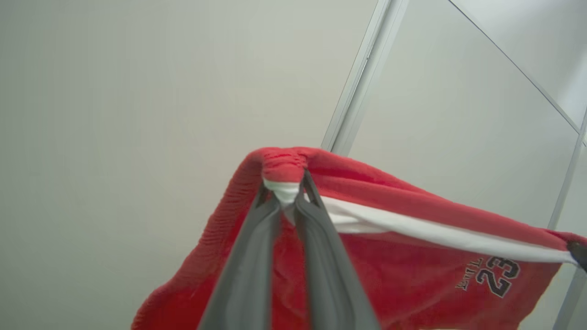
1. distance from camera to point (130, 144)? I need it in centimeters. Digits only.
35.4
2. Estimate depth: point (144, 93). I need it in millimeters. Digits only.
351
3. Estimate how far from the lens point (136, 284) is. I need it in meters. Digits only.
0.376
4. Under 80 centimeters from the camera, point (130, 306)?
Yes
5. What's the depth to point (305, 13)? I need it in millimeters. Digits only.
417
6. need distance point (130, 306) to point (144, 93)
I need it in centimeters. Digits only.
36.5
